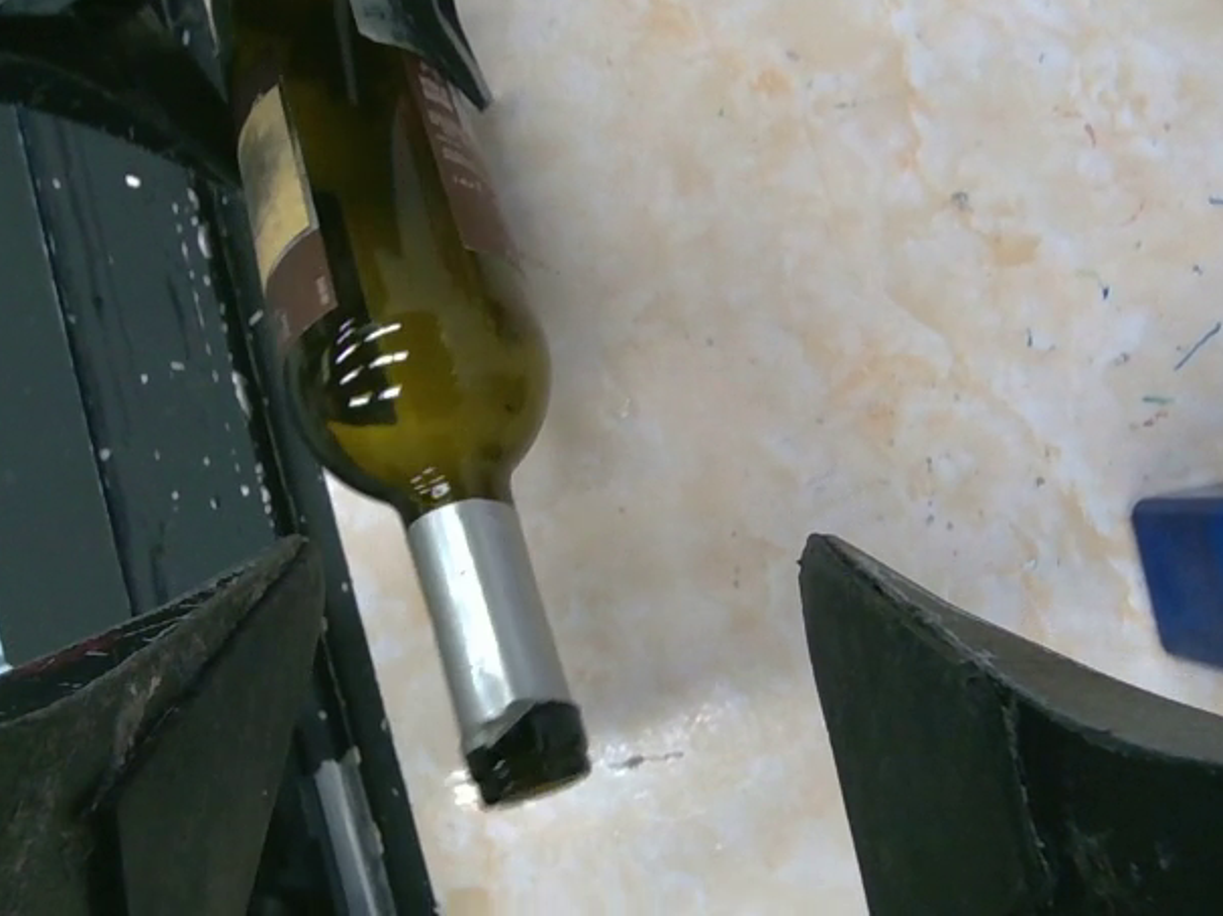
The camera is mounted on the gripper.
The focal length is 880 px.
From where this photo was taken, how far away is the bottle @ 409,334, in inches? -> 8.5 inches
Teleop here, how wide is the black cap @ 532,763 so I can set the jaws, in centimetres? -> 1.7 centimetres
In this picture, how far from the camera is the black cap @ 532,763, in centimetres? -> 18.9 centimetres
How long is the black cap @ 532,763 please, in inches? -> 1.0 inches
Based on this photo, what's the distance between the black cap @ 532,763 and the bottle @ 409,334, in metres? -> 0.105 metres
